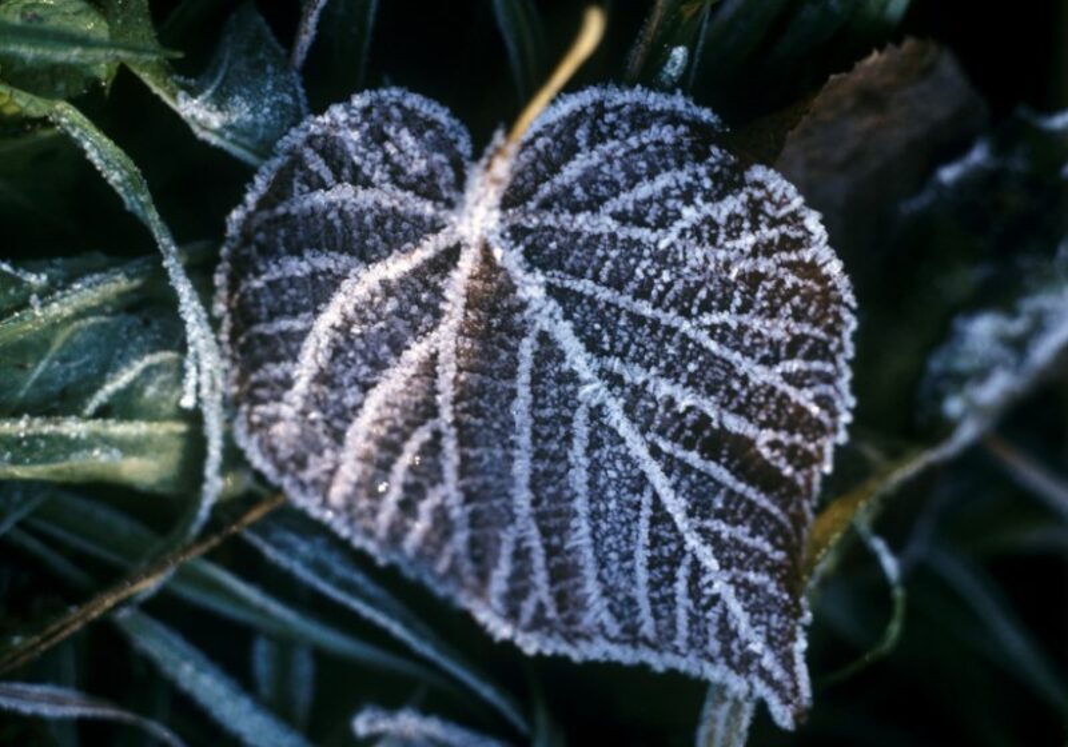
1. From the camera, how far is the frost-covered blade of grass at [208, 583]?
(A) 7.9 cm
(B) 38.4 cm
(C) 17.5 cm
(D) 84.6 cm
(C) 17.5 cm
